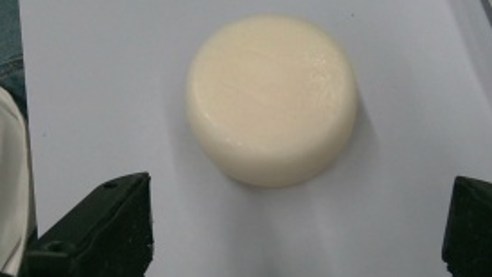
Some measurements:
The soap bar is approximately 6.1 cm in width.
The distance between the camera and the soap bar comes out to 13.7 cm.
